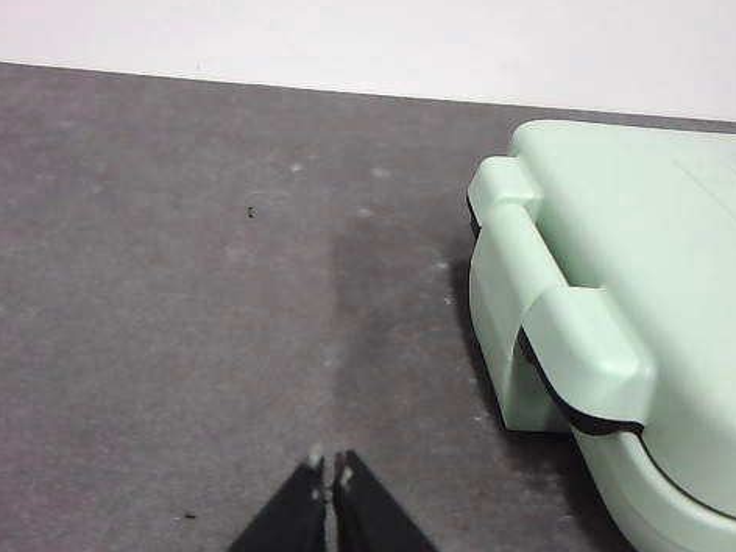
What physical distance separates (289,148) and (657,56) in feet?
1.287

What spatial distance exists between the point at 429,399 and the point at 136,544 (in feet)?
0.460

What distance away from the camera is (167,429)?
284mm

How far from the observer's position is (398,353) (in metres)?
0.346

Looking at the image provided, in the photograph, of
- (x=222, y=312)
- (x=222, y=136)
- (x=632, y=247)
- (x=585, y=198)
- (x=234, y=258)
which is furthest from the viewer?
(x=222, y=136)

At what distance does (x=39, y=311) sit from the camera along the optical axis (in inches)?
13.42

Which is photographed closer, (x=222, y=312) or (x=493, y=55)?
(x=222, y=312)

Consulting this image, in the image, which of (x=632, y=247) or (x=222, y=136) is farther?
(x=222, y=136)

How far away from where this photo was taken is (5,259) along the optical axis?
14.81 inches

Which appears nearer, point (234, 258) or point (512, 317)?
point (512, 317)

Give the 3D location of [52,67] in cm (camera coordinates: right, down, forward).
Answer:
(-30.1, -19.8, 67.3)

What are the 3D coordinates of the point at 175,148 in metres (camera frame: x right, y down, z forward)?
(-0.146, -0.096, 0.534)

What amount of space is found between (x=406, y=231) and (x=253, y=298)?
128 millimetres

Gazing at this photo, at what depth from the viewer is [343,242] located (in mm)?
437

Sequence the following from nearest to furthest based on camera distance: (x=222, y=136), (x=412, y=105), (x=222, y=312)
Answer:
(x=222, y=312)
(x=222, y=136)
(x=412, y=105)

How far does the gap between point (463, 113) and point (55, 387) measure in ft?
1.598

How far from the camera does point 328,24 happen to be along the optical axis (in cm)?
67.2

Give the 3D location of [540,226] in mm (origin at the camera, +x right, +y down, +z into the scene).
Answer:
(77, -22, 323)

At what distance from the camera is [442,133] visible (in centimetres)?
62.5

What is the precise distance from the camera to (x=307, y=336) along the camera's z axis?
1.146 feet

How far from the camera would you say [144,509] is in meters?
0.249

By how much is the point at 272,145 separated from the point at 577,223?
1.050ft

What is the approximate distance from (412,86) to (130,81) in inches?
10.63
